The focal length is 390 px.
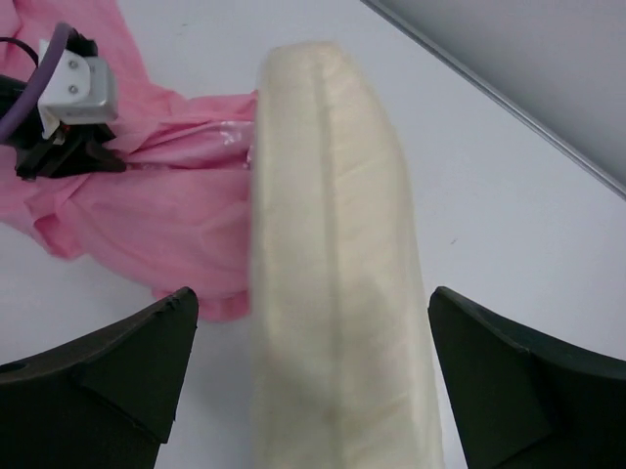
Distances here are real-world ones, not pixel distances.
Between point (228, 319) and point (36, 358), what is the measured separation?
35.3cm

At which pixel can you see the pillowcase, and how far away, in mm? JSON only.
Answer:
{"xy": [167, 216], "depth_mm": 409}

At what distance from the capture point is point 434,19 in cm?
56.2

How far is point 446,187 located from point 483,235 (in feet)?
0.253

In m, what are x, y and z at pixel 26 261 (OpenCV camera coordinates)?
(-0.321, 0.030, 0.426)

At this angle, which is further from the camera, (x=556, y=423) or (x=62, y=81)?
(x=62, y=81)

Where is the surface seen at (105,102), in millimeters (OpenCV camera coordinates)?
(-148, -94, 270)

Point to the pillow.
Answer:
(337, 225)

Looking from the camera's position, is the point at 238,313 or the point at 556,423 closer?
the point at 556,423

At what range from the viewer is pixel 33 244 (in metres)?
0.431

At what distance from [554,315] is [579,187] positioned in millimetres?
183

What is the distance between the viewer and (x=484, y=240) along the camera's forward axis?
1.563 ft

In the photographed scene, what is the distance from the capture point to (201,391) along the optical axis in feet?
1.331

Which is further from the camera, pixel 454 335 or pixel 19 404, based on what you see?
pixel 454 335

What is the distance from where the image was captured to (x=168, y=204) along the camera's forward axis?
410 millimetres

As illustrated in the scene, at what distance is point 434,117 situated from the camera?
1.722 feet

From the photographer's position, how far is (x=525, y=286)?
1.524ft

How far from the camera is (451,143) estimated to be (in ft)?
1.692

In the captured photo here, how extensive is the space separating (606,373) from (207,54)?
563 millimetres
